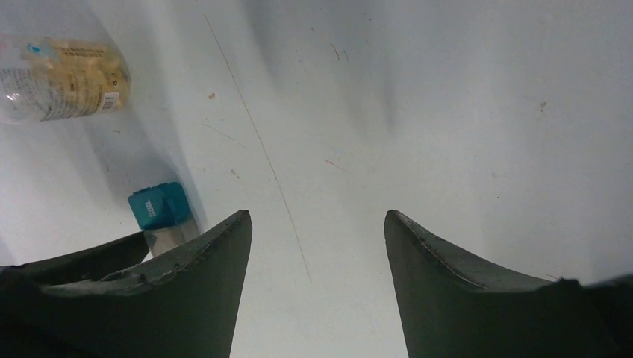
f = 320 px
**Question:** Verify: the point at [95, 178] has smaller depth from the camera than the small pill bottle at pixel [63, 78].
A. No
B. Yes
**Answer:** A

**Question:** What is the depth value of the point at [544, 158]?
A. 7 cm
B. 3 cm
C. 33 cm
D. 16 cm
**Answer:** D

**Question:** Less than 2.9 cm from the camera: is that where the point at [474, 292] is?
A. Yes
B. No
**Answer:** B

